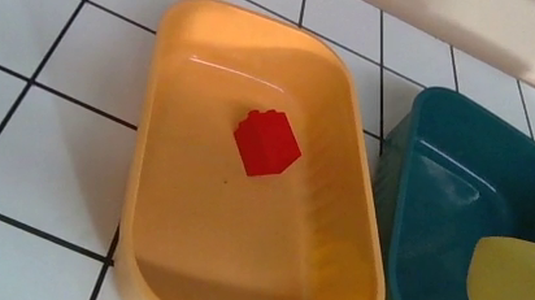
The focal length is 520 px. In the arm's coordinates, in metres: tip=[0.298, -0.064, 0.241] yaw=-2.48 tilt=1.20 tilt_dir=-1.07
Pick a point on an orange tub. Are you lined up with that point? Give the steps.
Orange tub: at (222, 255)
Where the gripper would land if it went straight down: below the picture
Error right in the picture ≈ 0.105 m
Error up in the picture ≈ 0.098 m
Picture right, in the arm's axes = (cos(yaw), sin(yaw)) = (cos(-2.48), sin(-2.48)) = (-0.789, -0.614)
Picture up, in the arm's axes = (-sin(yaw), cos(yaw)) = (0.614, -0.789)
Move = error right × picture right + error up × picture up = 0.105 × (-0.789, -0.614) + 0.098 × (0.614, -0.789) = (-0.023, -0.142) m
New position = tip + move = (0.298, -0.064) + (-0.023, -0.142) = (0.275, -0.206) m
Length of the move = √((-0.023)² + (-0.142)²) = 0.144 m
Lined up (within 0.02 m)? 0.144 ≥ 0.02, so no
